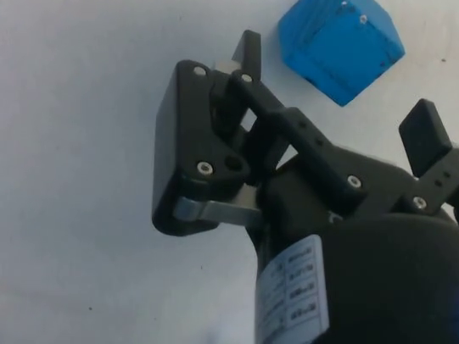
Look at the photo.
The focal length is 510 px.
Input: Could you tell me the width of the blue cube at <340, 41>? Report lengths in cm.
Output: 6.7
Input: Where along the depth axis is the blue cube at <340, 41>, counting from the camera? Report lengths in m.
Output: 0.274
